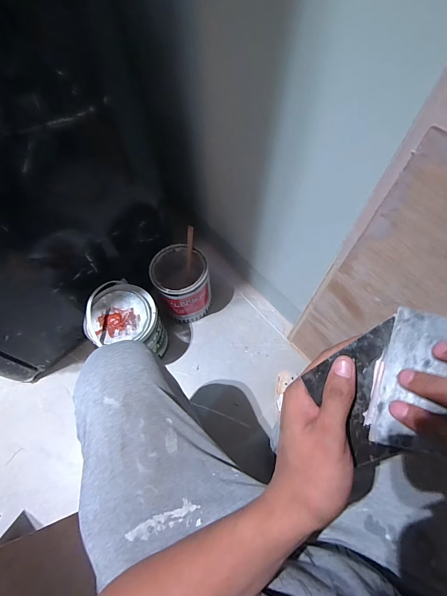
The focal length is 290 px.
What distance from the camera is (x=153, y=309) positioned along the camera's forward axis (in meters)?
0.735

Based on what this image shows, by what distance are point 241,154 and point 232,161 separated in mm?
34

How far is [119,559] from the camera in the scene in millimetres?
338

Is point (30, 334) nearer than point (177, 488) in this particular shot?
No

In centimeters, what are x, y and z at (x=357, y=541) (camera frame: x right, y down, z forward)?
(16.5, 30.1, 36.2)

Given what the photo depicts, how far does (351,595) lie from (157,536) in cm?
21.5

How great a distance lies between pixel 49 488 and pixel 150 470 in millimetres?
626

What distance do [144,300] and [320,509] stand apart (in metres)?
0.613

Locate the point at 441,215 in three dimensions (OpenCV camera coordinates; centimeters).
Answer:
(25.6, -9.7, 34.4)

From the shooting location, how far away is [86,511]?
1.200 ft

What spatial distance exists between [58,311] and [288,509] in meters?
0.800

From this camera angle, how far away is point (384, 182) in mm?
373

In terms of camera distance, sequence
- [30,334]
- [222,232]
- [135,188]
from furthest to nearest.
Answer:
[222,232] > [135,188] > [30,334]

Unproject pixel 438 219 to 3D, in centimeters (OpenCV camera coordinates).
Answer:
(25.7, -9.4, 35.0)

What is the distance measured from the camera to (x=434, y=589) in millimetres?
357

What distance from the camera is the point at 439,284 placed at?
0.403 metres

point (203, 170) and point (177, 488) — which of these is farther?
point (203, 170)

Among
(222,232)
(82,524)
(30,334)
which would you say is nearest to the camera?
(82,524)

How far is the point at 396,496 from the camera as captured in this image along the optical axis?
0.376 metres

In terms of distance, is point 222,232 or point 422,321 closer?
point 422,321

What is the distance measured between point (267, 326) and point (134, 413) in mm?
630

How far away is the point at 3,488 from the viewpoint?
0.774m

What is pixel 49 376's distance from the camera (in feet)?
2.991
